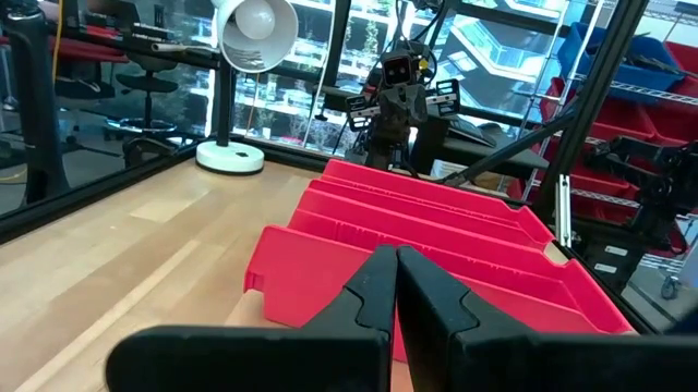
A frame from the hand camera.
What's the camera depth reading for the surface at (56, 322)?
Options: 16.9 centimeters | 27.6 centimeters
27.6 centimeters
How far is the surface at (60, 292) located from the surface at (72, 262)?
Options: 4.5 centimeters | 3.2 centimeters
4.5 centimeters
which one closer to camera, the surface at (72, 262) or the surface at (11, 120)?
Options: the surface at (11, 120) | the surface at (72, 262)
the surface at (72, 262)
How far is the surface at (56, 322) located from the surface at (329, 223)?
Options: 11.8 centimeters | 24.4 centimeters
24.4 centimeters
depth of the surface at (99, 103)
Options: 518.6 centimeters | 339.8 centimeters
339.8 centimeters
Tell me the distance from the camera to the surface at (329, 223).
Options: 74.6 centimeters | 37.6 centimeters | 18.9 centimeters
37.6 centimeters
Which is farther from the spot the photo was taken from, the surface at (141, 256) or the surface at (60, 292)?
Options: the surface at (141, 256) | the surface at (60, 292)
the surface at (141, 256)
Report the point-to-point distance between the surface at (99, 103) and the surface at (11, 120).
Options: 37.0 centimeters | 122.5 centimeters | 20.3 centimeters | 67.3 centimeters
67.3 centimeters
